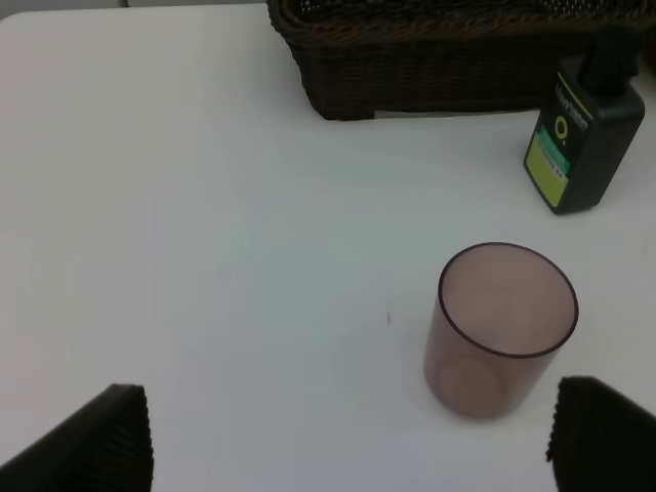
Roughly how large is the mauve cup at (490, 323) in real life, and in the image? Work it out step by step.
Real size ≈ 10.3 cm
Opposite edges: (437, 396), (541, 255)
Size in pixels = sqrt((541 - 437)^2 + (396 - 255)^2) = 175 px
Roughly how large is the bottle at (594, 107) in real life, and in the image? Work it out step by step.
Real size ≈ 13.6 cm
Opposite edges: (552, 211), (627, 29)
Size in pixels = sqrt((627 - 552)^2 + (211 - 29)^2) = 197 px
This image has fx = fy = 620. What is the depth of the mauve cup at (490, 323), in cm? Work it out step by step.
Depth = focal length * real size / size in pixels = 620 * 10.3 / 175 = 36.5 cm
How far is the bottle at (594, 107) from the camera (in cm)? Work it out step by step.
Depth = focal length * real size / size in pixels = 620 * 13.6 / 197 = 42.8 cm
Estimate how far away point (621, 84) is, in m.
0.388
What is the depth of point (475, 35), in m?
0.456
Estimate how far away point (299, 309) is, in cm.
41.6
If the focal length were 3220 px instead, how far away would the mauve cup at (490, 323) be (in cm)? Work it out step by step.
Depth = focal length * real size / size in pixels = 3220 * 10.3 / 175 = 189.5 cm
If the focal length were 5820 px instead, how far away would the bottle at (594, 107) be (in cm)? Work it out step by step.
Depth = focal length * real size / size in pixels = 5820 * 13.6 / 197 = 401.8 cm
